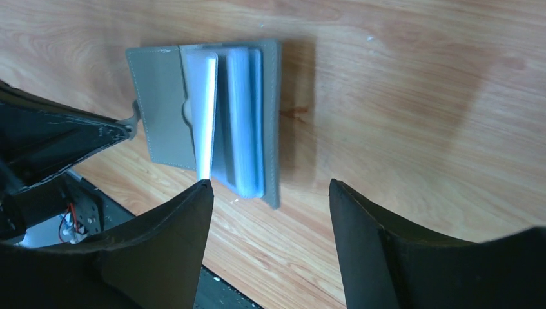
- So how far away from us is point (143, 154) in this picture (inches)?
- 11.5 in.
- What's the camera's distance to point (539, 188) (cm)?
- 13.1 cm.
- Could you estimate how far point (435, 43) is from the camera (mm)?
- 132 mm.
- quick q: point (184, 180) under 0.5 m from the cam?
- Yes.
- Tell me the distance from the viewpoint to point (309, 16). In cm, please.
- 15.8 cm.
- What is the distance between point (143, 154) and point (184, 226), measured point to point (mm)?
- 220 mm.
